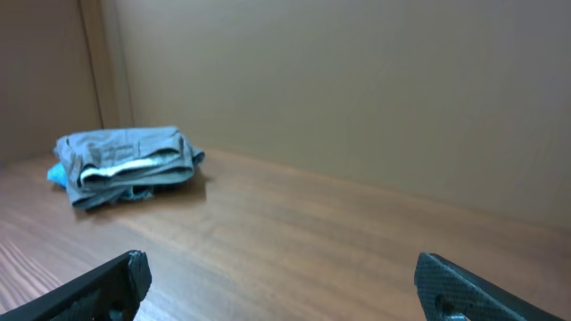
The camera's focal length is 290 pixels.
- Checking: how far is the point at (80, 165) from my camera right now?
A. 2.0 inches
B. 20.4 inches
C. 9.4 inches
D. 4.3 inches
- B. 20.4 inches
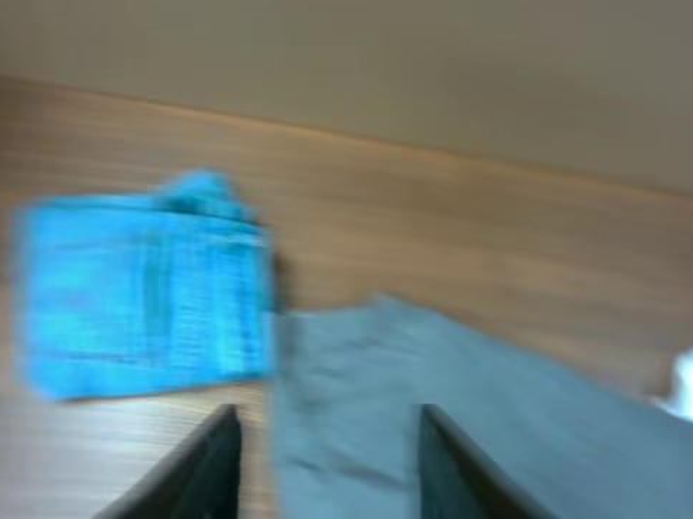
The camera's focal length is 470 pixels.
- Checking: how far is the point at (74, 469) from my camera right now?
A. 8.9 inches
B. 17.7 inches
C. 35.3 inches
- B. 17.7 inches
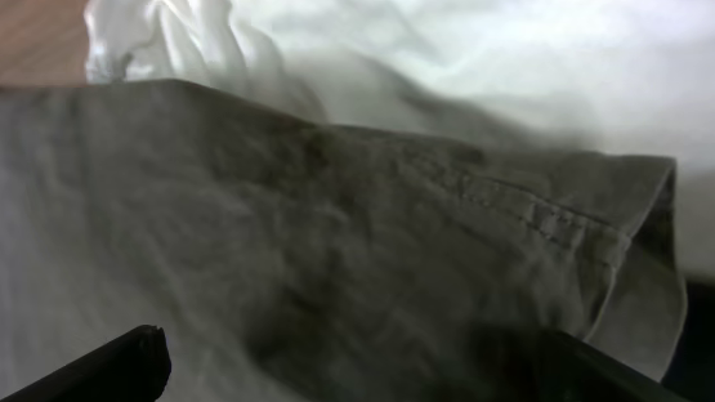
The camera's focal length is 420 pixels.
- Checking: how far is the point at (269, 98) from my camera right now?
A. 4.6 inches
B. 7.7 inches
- B. 7.7 inches
